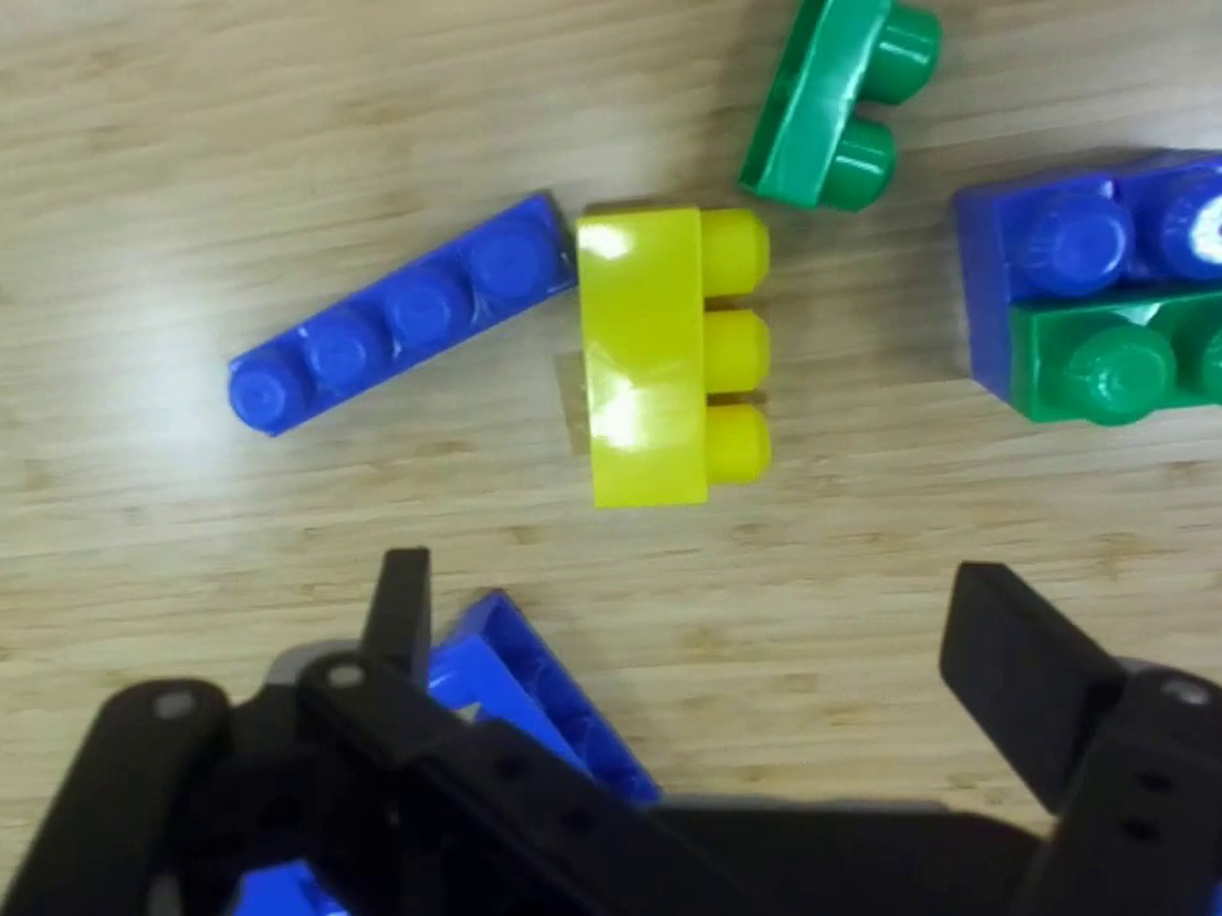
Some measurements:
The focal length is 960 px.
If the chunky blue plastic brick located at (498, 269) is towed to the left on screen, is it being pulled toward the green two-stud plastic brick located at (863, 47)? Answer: no
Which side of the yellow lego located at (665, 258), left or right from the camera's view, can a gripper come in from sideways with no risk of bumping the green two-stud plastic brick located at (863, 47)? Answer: left
